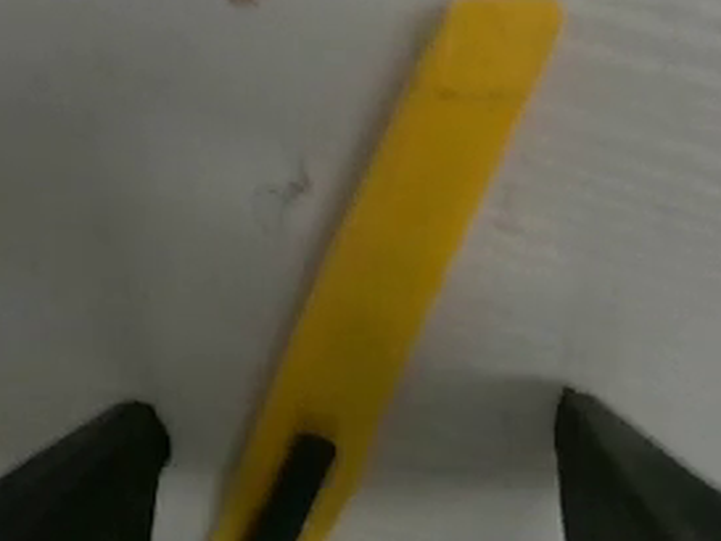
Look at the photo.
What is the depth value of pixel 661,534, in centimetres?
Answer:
approx. 9.1cm
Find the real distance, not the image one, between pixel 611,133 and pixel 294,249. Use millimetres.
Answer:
approx. 45mm
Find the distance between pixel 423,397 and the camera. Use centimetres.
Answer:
approx. 15.0cm
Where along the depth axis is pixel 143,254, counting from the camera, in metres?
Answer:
approx. 0.143m
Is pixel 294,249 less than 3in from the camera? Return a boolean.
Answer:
false
